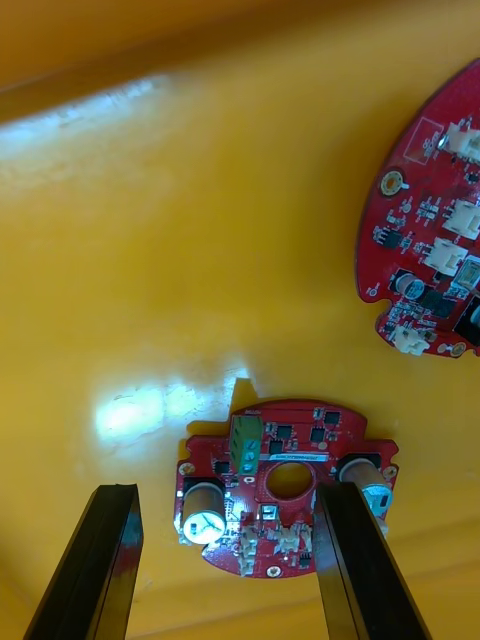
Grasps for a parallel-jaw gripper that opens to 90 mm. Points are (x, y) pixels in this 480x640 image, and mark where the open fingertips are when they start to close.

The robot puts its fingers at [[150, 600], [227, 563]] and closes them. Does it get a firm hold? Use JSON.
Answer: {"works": false, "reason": "misses"}

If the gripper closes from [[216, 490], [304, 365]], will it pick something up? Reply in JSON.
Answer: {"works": false, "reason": "misses"}

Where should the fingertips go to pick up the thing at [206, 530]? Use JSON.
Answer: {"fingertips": [[149, 518], [252, 504]]}

